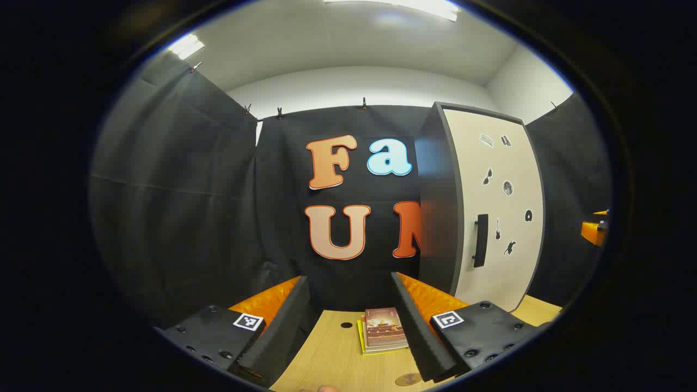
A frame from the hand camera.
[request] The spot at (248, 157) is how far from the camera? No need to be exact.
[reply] 83 centimetres
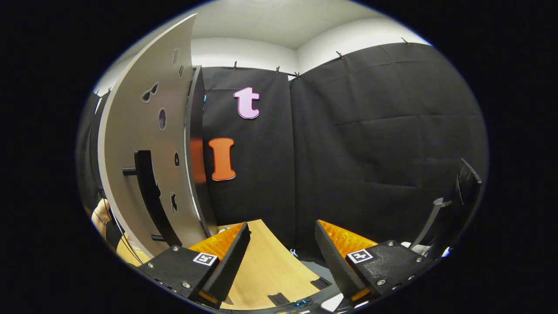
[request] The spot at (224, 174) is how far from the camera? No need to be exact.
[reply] 96 centimetres
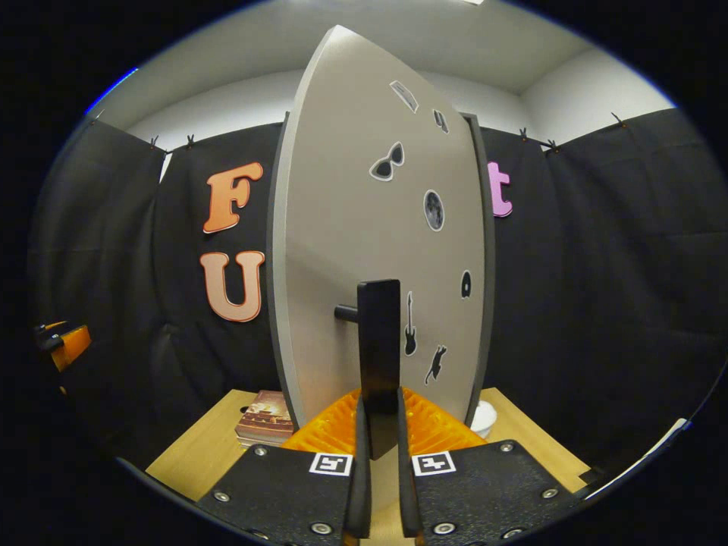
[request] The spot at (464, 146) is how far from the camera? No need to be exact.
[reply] 37 centimetres
